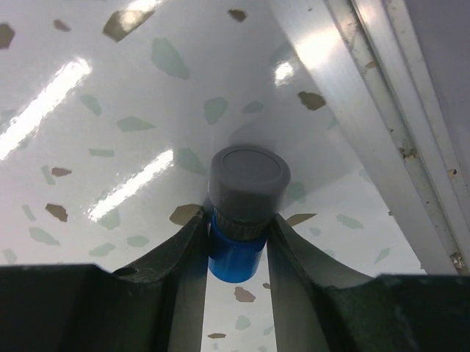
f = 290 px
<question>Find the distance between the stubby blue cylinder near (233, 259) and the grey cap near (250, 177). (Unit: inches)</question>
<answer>1.7</answer>
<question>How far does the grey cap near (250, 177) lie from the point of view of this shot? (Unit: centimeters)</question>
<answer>11.0</answer>
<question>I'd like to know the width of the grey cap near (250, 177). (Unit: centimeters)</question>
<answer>2.9</answer>
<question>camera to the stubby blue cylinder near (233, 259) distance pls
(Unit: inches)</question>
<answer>5.1</answer>
